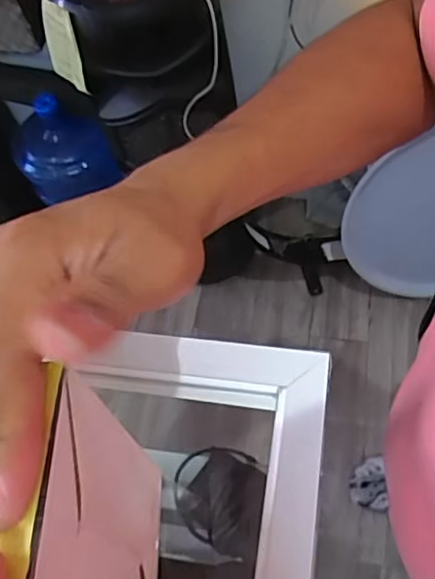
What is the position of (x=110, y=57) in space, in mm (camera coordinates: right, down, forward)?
(-163, -354, 877)

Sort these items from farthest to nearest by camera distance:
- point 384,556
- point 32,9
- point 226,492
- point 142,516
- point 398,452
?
point 384,556 → point 32,9 → point 226,492 → point 398,452 → point 142,516

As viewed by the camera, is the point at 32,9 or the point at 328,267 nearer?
the point at 32,9

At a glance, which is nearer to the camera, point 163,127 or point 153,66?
point 153,66

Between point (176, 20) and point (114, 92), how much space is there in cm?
15.8

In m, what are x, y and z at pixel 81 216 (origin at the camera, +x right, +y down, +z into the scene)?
(-0.051, -0.028, 0.226)

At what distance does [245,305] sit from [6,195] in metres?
0.662

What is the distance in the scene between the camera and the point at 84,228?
8.82 inches

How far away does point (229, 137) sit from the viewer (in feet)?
0.970

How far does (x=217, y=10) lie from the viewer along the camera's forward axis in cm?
86.2

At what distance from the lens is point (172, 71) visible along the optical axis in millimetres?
926

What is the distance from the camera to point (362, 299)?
5.126 ft

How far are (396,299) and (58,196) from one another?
2.936 ft

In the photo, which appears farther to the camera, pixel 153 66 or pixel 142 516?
pixel 153 66

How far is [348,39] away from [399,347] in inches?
48.47

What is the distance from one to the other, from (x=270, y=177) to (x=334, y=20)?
94.2 centimetres

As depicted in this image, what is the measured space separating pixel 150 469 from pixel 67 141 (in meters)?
1.129

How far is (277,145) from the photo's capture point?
31.7 centimetres

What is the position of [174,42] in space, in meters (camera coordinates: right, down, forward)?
(-0.069, -0.391, 0.897)

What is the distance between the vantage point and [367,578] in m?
1.282

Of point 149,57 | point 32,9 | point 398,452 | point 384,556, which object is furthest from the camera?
point 384,556

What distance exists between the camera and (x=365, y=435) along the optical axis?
1406 mm

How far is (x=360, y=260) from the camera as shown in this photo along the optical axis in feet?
4.657
